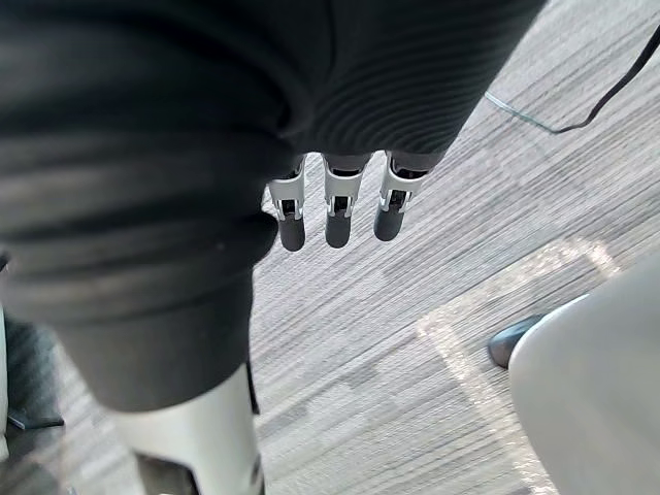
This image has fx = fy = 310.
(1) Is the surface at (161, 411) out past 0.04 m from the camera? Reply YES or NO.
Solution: YES.
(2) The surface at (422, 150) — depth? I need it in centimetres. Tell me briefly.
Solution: The camera is separated from the surface at (422, 150) by 9.5 cm.
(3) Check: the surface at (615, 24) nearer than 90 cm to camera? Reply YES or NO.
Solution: YES.
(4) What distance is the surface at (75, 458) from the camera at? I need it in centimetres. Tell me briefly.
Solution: The depth of the surface at (75, 458) is 90.8 cm.
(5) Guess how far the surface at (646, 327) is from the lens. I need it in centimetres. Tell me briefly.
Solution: Relative to the camera, the surface at (646, 327) sits at a depth of 17.9 cm.
